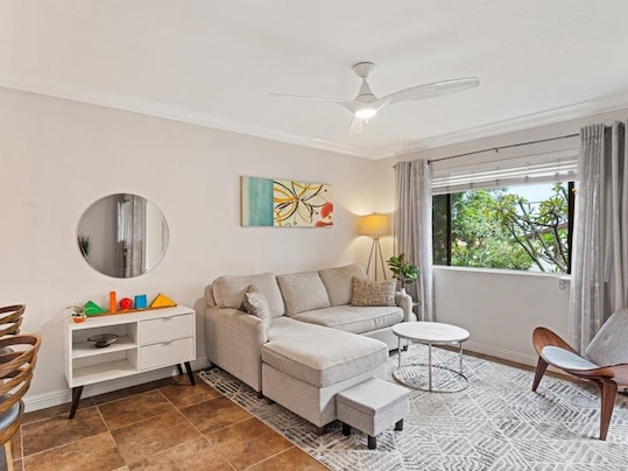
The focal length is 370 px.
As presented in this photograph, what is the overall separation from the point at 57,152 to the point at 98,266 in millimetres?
972

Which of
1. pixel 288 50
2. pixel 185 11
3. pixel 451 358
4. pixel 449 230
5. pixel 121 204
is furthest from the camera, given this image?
pixel 449 230

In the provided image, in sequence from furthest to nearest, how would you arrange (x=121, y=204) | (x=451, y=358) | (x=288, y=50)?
(x=451, y=358)
(x=121, y=204)
(x=288, y=50)

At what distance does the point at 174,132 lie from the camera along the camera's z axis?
3.51 metres

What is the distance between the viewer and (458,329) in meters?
3.54

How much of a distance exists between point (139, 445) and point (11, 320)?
1.11 metres

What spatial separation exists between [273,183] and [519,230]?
282 cm

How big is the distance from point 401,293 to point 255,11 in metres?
3.39

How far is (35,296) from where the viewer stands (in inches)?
110

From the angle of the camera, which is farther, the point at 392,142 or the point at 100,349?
the point at 392,142

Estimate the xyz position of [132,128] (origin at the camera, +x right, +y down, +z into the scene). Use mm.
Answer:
(-1623, -951, 3252)

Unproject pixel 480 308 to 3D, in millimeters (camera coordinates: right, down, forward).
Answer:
(1923, 844, 4365)

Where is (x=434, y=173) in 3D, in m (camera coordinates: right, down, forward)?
(1.53, -0.80, 4.82)

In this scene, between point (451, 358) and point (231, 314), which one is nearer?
point (231, 314)

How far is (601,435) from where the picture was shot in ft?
8.27

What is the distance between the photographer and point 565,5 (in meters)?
1.99

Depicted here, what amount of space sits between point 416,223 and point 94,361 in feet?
12.6

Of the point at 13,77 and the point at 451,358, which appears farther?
the point at 451,358

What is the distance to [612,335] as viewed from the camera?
3.07 metres

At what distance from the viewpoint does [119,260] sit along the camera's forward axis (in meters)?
3.20

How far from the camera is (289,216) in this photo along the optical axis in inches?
175

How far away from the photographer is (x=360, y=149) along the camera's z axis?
520cm

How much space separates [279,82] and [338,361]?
83.7 inches
